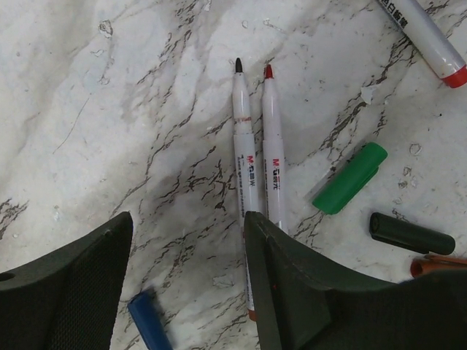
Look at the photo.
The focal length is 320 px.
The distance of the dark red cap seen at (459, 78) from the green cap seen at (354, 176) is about 6 centimeters.
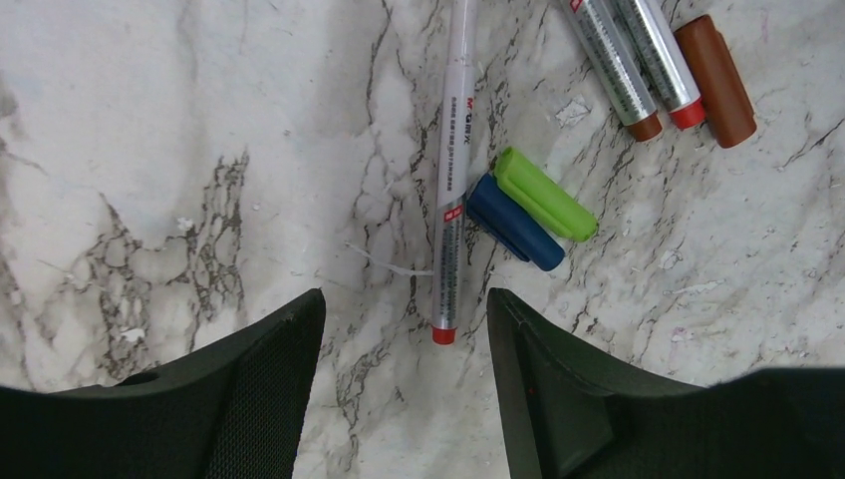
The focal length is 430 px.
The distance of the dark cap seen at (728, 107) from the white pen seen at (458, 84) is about 9 centimeters.
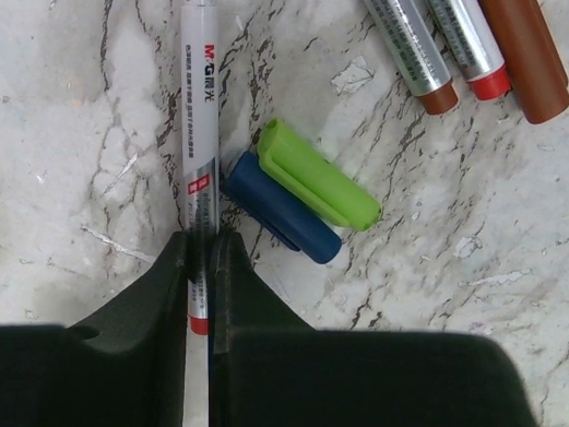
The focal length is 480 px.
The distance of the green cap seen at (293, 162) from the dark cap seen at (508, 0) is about 7 centimeters.
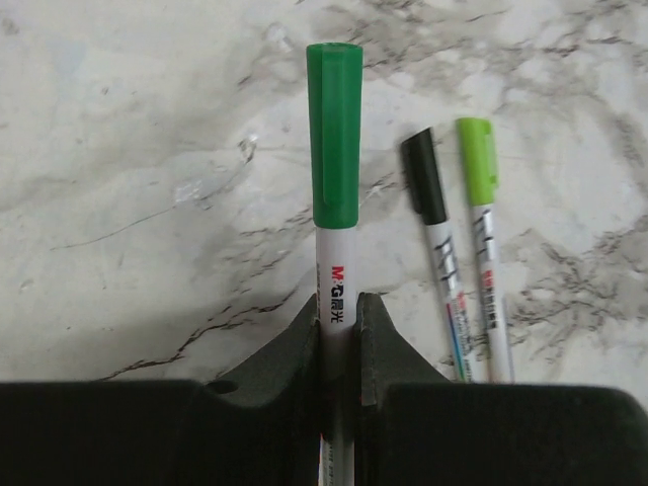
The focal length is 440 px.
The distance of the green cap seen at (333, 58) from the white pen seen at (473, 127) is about 13 centimeters.
